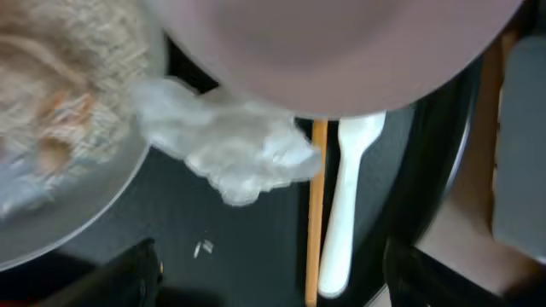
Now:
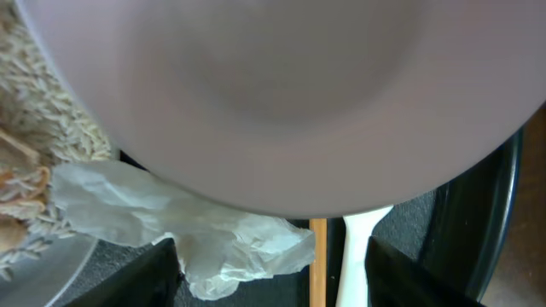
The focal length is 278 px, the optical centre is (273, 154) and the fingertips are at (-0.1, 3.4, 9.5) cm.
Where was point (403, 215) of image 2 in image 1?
[385, 145]
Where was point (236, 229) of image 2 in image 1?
[263, 146]
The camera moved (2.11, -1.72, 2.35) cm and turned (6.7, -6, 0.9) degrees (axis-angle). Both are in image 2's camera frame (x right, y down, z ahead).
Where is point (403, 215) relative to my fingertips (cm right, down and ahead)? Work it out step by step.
Match in image 1: (385, 145)
Lens distortion: small
Corrected for the turn = (385, 145) rotated by (-6.7, 6, -0.9) degrees = (421, 176)
Parallax in y = 176 - 215 = -39 px
Pixels from centre = 176 - 154 = 22 px
Depth = (focal length × move down - pixels from centre × move ahead) / parallax = (278 × (-1.72) - 22 × 2.35) / (-39) = (-478.16 - 51.7) / (-39) = -529.86 / (-39) = 13.6 cm
Right of the camera = (x - centre x) × depth / focal length = (403 - 273) × 13.6 / 278 = 6.4 cm
Down from the camera = (y - centre y) × depth / focal length = (215 - 154) × 13.6 / 278 = 3.0 cm
From the fingertips = (right, down, depth) - fingertips = (6.4, 3.0, 13.6) - (-0.1, 3.4, 9.5) = (6.5, -0.4, 4.1) cm
Between the fingers? no
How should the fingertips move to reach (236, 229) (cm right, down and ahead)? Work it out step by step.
Match in image 1: (263, 146)
Lens distortion: small
Corrected for the turn = (263, 146) rotated by (-6.7, 6, -0.9) degrees = (292, 179)
Parallax in x = 292 - 236 = 56 px
Pixels from centre = 292 - 273 = 19 px
Depth = (focal length × move right - pixels from centre × move ahead) / parallax = (278 × 2.11 - 19 × 2.35) / 56 = (586.58 - 44.65) / 56 = 541.93 / 56 = 9.7 cm
Right of the camera = (x - centre x) × depth / focal length = (236 - 273) × 9.7 / 278 = -1.3 cm
Down from the camera = (y - centre y) × depth / focal length = (229 - 154) × 9.7 / 278 = 2.6 cm
From the fingertips = (right, down, depth) - fingertips = (-1.3, 2.6, 9.7) - (-0.1, 3.4, 9.5) = (-1.2, -0.8, 0.2) cm
Between the fingers? yes
